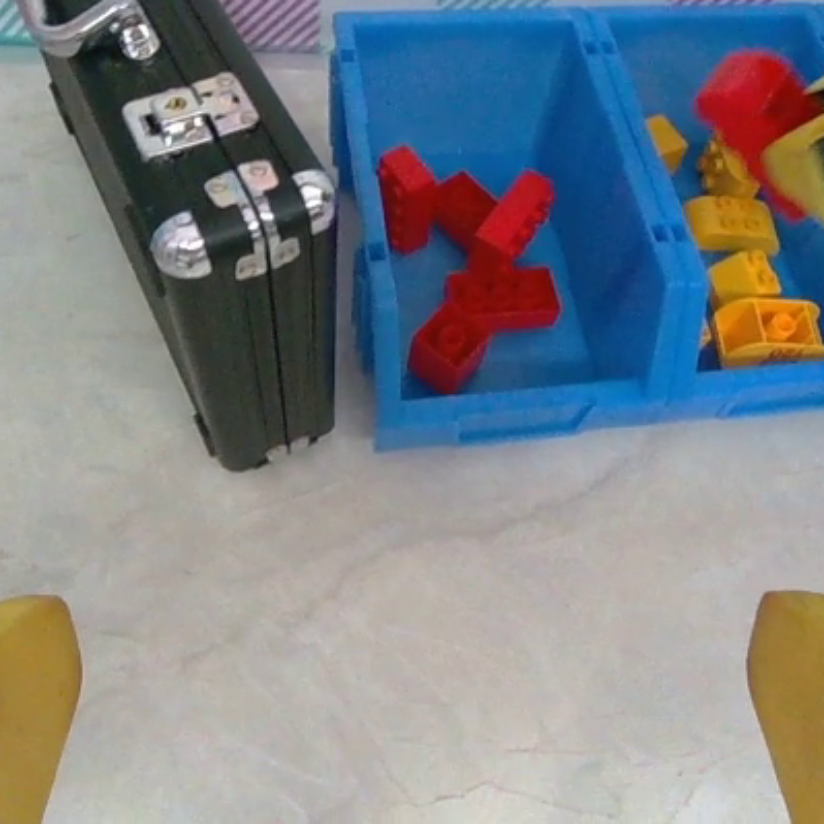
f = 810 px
**Which sideways direction should the gripper take to line up with the black case at pixel (217,195)?**
Left

**In image coordinates, is the red lego at pixel (405,178) located right or left of the black case at pixel (217,195)?**
Right

**If a person carried the black case at pixel (217,195) to the red lego at pixel (405,178), would they be moving it farther from the camera or closer to the camera?**
Farther

